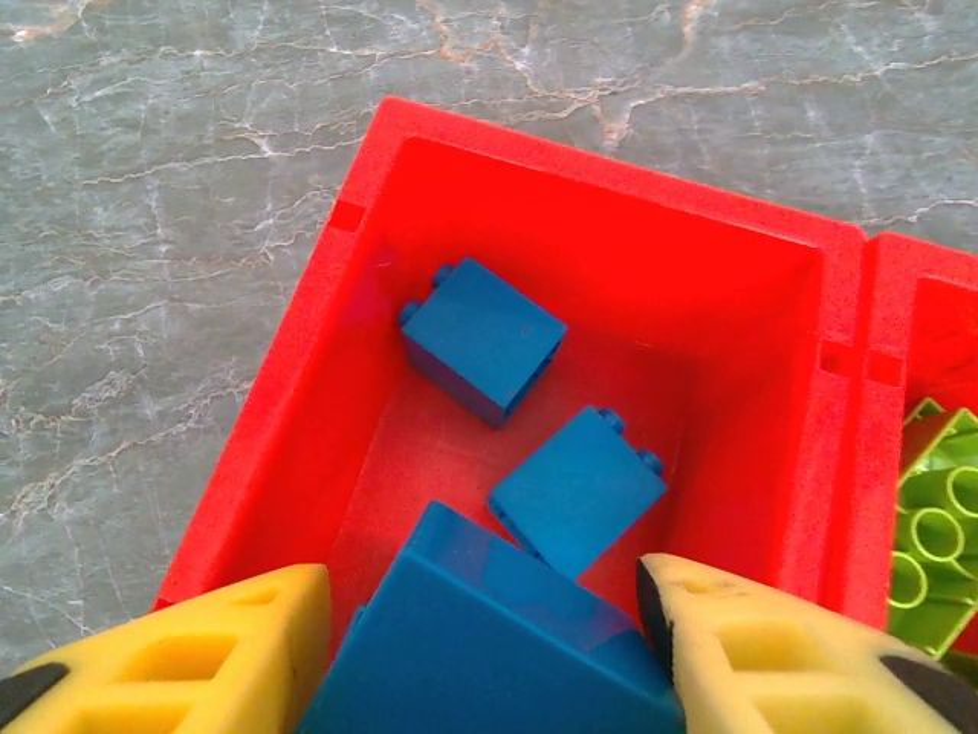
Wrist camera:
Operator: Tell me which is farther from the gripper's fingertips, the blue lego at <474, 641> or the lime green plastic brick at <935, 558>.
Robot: lime green plastic brick
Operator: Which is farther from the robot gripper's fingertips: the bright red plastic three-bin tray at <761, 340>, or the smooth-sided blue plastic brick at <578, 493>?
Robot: bright red plastic three-bin tray
